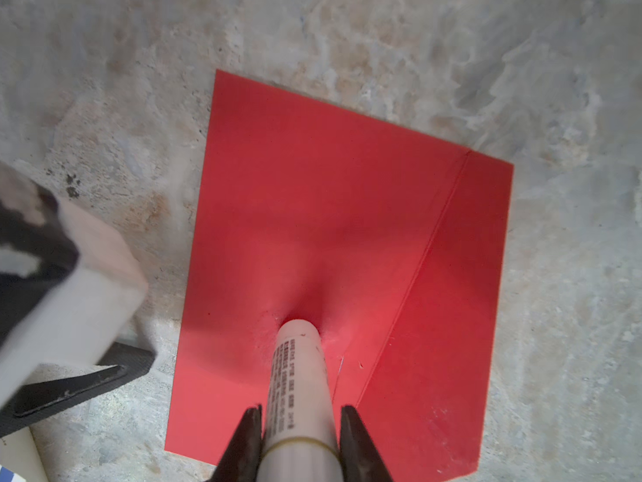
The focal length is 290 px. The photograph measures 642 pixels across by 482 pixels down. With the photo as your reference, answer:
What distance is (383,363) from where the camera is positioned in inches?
6.21

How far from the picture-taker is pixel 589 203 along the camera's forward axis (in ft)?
0.446

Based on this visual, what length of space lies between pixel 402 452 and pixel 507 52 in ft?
0.555

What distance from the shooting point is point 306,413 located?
0.290ft

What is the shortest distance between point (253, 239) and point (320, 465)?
95 millimetres

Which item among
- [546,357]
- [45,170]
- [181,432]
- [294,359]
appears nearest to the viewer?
[294,359]

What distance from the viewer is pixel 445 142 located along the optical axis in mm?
129

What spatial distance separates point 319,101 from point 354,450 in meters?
0.117

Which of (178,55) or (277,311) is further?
(277,311)

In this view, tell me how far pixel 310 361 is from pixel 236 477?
0.058 meters

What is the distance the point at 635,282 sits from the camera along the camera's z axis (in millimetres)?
146

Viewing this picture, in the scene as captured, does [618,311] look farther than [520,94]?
Yes

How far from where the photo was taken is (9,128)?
13.1 centimetres

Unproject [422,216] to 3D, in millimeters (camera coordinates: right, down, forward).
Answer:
(44, -9, 137)

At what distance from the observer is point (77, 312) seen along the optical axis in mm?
57

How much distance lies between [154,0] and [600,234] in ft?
0.682

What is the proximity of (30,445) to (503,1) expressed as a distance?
358mm

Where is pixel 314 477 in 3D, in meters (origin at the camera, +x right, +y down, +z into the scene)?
(-0.002, 0.052, 0.066)

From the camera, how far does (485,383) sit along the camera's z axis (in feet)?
0.440

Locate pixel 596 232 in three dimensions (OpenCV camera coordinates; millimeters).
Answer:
(118, -3, 139)

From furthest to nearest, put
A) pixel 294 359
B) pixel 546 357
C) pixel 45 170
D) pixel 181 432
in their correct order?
pixel 181 432 → pixel 546 357 → pixel 45 170 → pixel 294 359

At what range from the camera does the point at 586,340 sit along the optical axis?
15.5 centimetres
